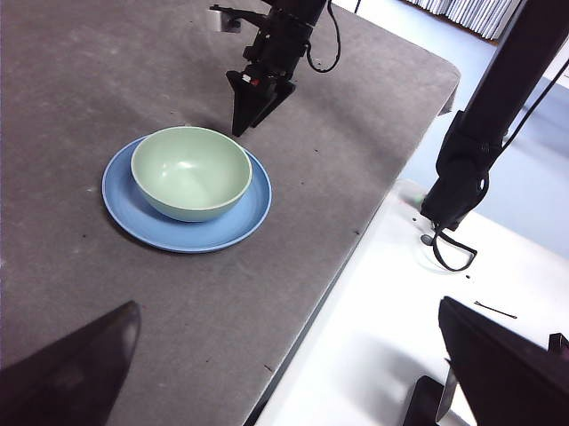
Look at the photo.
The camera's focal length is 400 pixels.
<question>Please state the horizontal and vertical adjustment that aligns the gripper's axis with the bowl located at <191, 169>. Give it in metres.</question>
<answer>0.13m to the left, 0.06m down</answer>
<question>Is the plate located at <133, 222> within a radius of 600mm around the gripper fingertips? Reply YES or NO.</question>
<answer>YES</answer>
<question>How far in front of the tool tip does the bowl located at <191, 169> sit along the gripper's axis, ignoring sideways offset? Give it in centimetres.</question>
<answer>41cm</answer>
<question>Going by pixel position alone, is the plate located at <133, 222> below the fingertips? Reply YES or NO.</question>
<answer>NO</answer>
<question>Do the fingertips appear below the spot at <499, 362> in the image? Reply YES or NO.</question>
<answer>NO</answer>
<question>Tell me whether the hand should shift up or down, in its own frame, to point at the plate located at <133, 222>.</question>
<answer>down</answer>
